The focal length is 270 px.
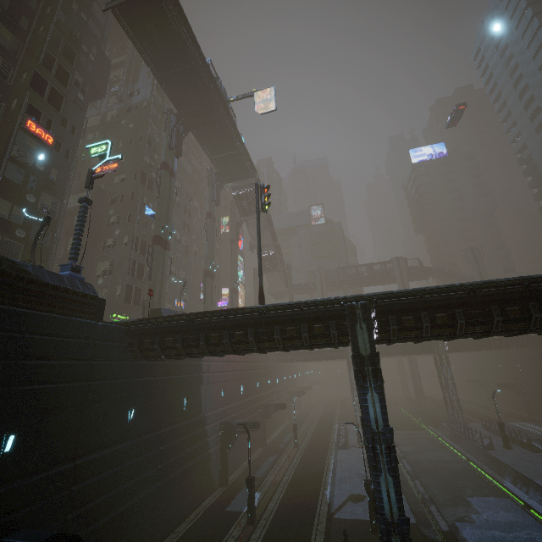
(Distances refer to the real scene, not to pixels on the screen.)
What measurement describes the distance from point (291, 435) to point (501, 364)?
135 ft

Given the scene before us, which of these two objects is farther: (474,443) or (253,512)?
(474,443)

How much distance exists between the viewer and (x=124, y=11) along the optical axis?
22.8 metres

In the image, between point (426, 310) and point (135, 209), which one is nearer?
point (426, 310)

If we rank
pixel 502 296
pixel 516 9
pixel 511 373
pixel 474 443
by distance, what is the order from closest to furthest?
pixel 502 296, pixel 474 443, pixel 511 373, pixel 516 9

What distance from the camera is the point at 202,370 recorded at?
22.9 m

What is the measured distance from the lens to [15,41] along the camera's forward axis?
74.9 feet

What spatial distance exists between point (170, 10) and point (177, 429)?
109ft

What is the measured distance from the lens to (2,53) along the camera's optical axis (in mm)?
21547

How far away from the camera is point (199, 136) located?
35406 millimetres

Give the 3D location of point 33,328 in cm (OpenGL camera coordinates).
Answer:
(-938, -226, -1070)

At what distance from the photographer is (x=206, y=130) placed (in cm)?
3459

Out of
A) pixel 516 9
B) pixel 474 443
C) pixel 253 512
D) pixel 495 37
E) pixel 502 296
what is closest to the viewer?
pixel 502 296

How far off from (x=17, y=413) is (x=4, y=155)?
1915 centimetres

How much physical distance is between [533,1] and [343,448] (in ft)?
274

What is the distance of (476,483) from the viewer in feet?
77.6

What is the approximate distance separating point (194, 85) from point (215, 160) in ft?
36.4

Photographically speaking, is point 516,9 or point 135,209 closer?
point 135,209

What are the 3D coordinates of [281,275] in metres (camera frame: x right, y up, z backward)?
(2.37, -1.04, -60.75)

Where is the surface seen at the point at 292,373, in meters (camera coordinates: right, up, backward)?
(4.94, -23.54, -62.00)

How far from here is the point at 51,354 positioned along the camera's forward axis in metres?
11.2

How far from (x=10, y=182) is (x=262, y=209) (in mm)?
18306

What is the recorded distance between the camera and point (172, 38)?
81.6 ft
